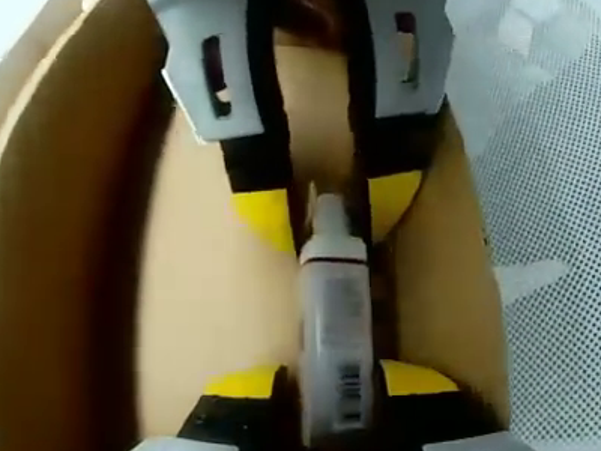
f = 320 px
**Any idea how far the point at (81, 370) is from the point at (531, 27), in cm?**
36.8 cm.

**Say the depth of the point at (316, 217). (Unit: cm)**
13.5 cm.

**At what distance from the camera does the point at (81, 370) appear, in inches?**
4.4 in.

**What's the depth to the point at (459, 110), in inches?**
8.7 in.

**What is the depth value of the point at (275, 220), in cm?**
12.2 cm.

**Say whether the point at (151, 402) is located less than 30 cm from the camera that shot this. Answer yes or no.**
Yes.

